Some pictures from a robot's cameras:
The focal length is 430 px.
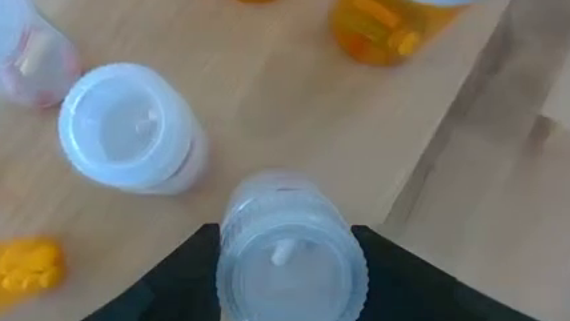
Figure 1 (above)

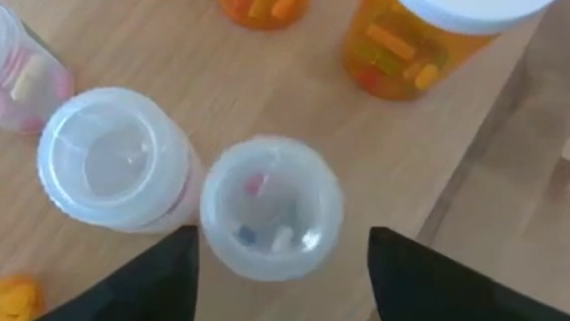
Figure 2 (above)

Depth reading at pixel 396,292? Roughly 91 millimetres
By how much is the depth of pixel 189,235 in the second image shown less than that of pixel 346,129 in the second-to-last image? 100 millimetres
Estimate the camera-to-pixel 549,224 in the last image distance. Roughly 234 millimetres
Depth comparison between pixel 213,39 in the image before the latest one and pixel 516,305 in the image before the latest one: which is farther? Pixel 516,305 in the image before the latest one
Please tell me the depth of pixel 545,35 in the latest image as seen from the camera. Roughly 260 millimetres
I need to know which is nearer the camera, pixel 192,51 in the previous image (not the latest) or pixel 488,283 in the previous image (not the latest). Pixel 192,51 in the previous image (not the latest)
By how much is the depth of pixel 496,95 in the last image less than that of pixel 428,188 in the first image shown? 56 millimetres
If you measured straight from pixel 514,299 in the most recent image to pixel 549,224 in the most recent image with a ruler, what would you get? Roughly 192 millimetres
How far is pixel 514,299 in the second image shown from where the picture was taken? Roughly 71 millimetres
